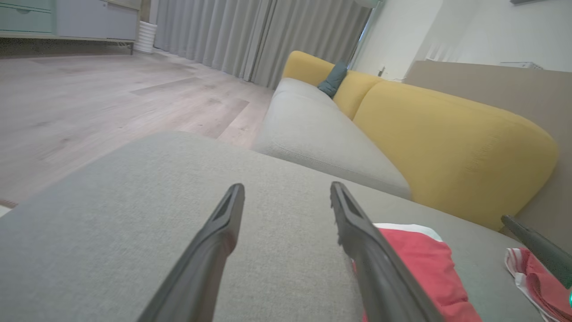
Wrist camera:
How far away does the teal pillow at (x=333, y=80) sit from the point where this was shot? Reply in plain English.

The range from the camera to the teal pillow at (x=333, y=80) is 2.4 meters.

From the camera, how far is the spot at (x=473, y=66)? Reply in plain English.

The spot at (x=473, y=66) is at a depth of 1.1 meters.

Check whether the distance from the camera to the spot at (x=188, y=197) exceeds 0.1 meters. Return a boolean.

true

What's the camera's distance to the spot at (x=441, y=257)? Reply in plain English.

Relative to the camera, the spot at (x=441, y=257) sits at a depth of 0.3 meters.

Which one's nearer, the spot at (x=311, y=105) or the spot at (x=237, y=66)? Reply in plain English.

From the camera's viewpoint, the closer of the spot at (x=311, y=105) and the spot at (x=237, y=66) is the spot at (x=311, y=105).

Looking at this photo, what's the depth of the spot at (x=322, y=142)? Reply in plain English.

From where the picture was taken, the spot at (x=322, y=142) is about 0.8 meters away.

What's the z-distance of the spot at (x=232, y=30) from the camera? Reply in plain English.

The range from the camera to the spot at (x=232, y=30) is 3.3 meters.

